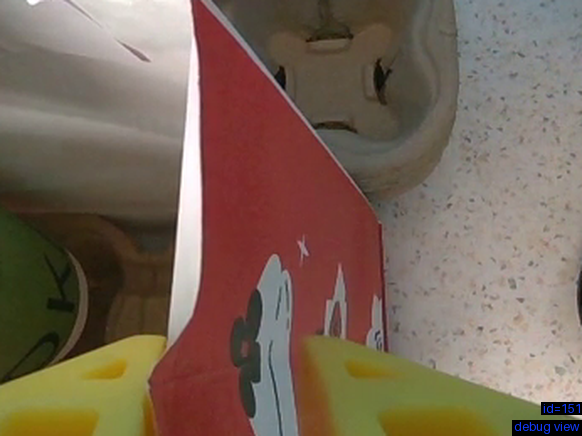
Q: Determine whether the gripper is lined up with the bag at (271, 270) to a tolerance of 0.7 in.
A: Yes.
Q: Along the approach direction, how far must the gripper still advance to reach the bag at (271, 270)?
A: Still 0.9 in.
